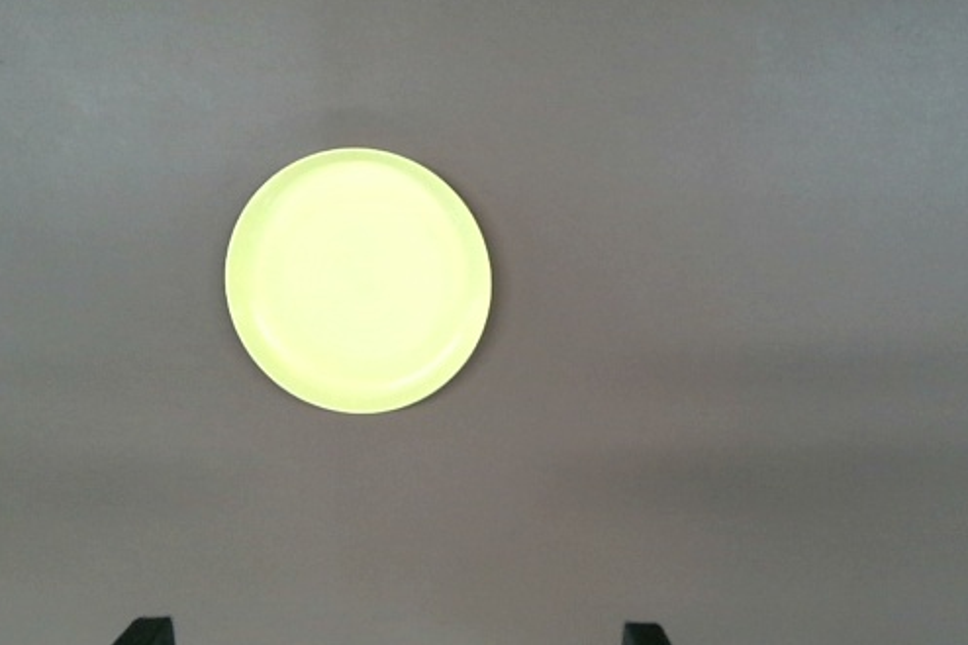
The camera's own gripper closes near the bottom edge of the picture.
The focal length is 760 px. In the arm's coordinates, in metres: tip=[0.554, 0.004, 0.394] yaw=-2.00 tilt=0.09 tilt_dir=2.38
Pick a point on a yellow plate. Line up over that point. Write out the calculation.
Yellow plate: at (359, 273)
Where the gripper would land: (451, 343)
Error right in the picture ≈ -0.065 m
Error up in the picture ≈ 0.050 m
Picture right, in the arm's axes = (cos(yaw), sin(yaw)) = (cos(-2.00), sin(-2.00)) = (-0.416, -0.909)
Picture up, in the arm's axes = (-sin(yaw), cos(yaw)) = (0.909, -0.416)
Move = error right × picture right + error up × picture up = -0.065 × (-0.416, -0.909) + 0.050 × (0.909, -0.416) = (0.072, 0.038) m
Target = tip + move = (0.554, 0.004) + (0.072, 0.038) = (0.626, 0.042) m
Distance to move = √(0.072² + 0.038²) = 0.081 m
Already lined up (within 0.02 m)? 0.081 ≥ 0.02, so no
